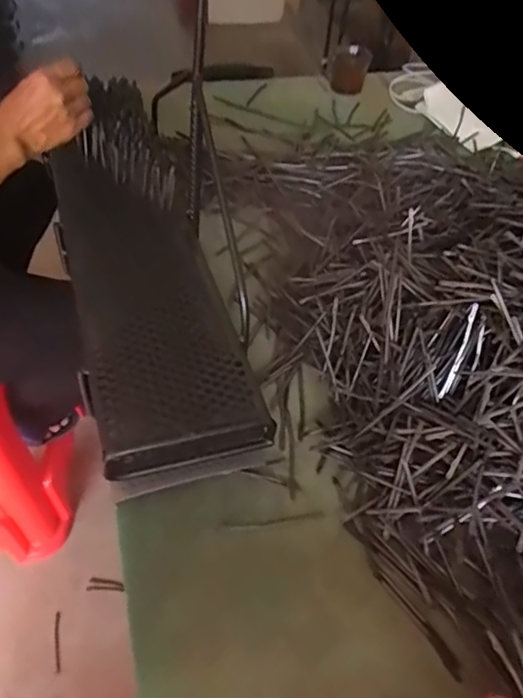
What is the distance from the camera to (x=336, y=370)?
59.5 centimetres

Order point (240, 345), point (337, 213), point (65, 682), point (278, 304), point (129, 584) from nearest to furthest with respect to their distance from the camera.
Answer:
point (129, 584), point (240, 345), point (278, 304), point (337, 213), point (65, 682)

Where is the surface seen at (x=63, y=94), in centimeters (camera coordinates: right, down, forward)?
(-21.1, -27.1, 58.9)

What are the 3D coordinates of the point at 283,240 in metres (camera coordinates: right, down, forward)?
(0.029, -0.145, 0.747)

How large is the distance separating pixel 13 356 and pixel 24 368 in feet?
0.11

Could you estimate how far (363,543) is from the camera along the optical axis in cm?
49.3

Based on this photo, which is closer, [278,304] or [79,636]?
[278,304]

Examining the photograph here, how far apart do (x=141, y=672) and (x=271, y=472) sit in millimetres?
195

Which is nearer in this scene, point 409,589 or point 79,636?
point 409,589

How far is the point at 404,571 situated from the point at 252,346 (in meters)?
0.28

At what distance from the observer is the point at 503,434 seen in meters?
0.49

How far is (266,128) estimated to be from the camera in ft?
3.01

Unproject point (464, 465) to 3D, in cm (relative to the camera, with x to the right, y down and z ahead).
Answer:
(18.2, 10.4, 49.6)

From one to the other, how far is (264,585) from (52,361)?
43.5 centimetres

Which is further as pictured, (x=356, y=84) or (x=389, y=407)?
(x=356, y=84)

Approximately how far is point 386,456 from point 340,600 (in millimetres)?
134

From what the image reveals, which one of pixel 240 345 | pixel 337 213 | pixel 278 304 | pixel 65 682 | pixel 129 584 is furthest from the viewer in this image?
pixel 65 682

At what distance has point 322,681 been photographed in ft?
1.41

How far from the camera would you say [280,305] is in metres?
0.66

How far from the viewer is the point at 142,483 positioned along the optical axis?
0.49 metres

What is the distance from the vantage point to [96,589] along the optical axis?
101.7 centimetres

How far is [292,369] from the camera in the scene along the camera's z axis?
0.61m

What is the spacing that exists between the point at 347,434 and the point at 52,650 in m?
0.75
